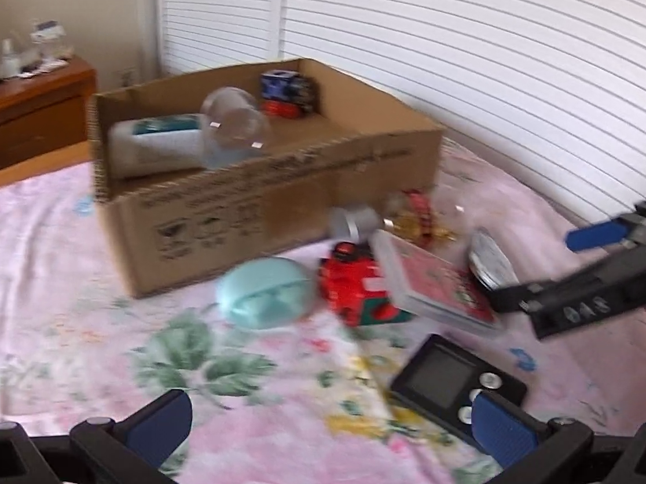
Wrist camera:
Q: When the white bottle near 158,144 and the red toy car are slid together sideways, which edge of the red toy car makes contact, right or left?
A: left
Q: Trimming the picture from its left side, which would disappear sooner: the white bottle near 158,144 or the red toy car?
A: the white bottle
